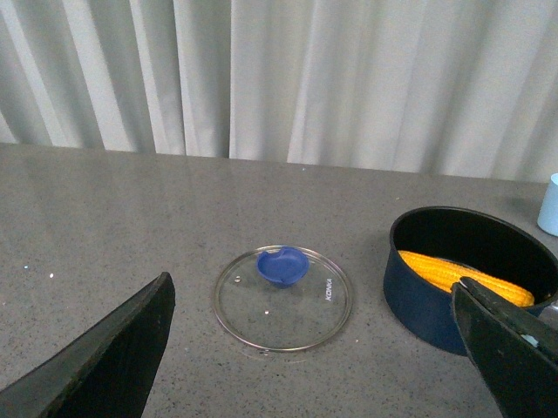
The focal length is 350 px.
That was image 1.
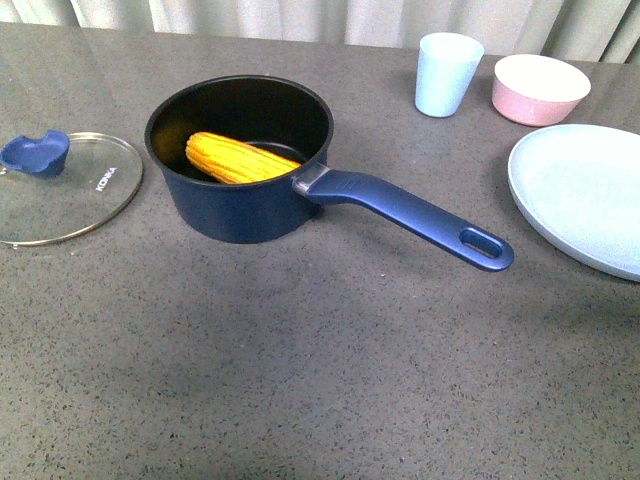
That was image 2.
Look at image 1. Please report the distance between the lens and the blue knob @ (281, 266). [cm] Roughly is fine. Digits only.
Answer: 40
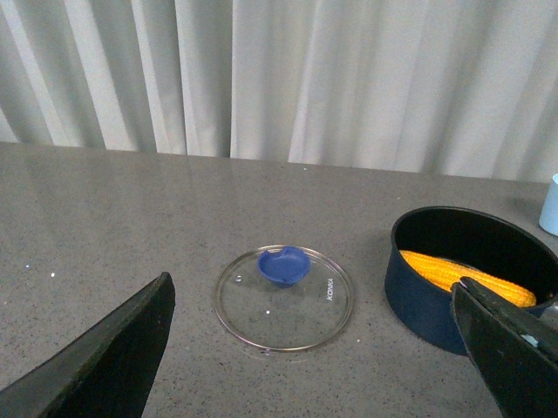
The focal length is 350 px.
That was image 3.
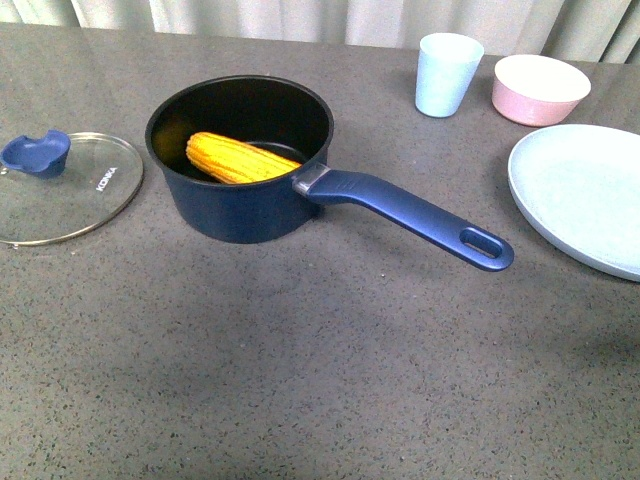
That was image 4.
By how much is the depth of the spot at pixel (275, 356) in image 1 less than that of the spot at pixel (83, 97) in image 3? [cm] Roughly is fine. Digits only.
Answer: 43
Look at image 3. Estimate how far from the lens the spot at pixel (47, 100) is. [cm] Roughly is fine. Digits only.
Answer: 75
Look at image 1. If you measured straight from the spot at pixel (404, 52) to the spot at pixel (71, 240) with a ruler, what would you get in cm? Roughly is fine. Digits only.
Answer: 62
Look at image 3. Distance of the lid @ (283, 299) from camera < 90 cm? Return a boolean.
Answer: True
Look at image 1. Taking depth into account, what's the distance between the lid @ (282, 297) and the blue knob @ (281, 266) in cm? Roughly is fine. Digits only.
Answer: 5
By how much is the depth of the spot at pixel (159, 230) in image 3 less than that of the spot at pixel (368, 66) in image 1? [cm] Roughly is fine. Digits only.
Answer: 9
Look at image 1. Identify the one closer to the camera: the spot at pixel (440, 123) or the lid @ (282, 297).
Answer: lid @ (282, 297)
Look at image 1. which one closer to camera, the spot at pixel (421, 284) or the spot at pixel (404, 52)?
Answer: spot at pixel (421, 284)
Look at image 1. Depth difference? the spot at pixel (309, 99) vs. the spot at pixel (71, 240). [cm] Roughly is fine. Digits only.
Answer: 15
